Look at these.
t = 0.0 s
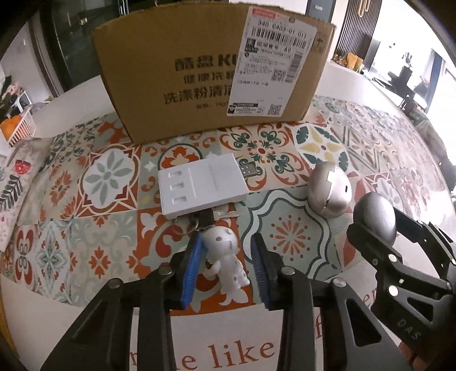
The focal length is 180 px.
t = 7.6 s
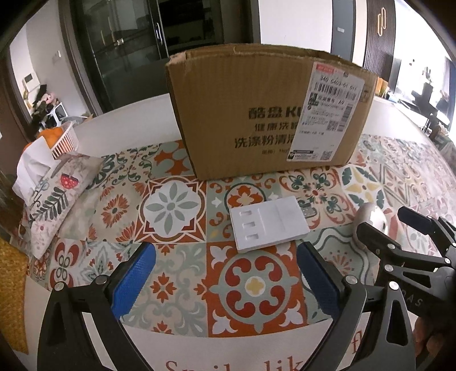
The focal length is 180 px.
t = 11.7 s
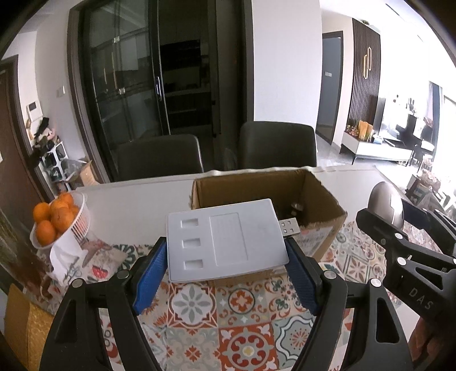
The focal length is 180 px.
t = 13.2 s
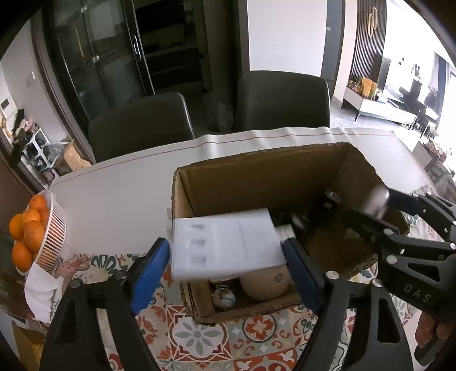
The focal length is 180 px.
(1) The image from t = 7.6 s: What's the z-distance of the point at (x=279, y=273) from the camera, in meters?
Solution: The range from the camera to the point at (x=279, y=273) is 0.154 m.
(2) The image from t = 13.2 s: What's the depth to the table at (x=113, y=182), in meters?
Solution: Measured from the camera, the table at (x=113, y=182) is 0.388 m away.
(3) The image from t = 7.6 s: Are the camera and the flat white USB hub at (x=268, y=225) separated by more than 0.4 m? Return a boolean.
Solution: False
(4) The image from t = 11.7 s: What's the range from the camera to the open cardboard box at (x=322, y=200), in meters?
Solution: The open cardboard box at (x=322, y=200) appears at a camera distance of 0.293 m.
